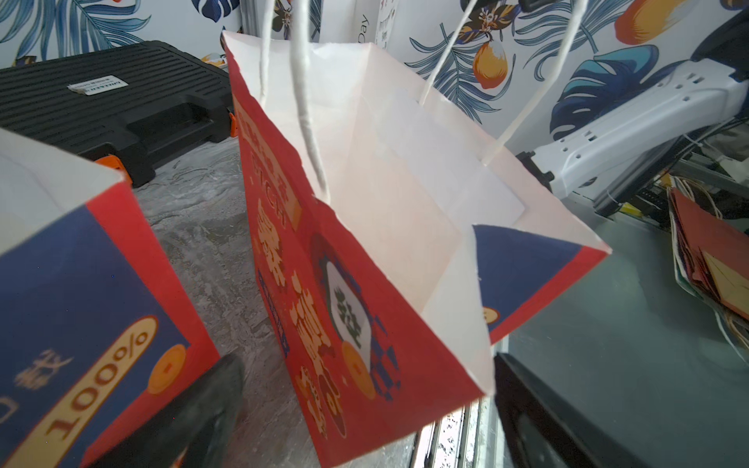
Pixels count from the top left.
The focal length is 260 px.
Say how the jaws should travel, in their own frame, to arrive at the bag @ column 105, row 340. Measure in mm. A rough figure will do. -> 93 millimeters left, 11 millimeters up and 3 millimeters forward to get there.
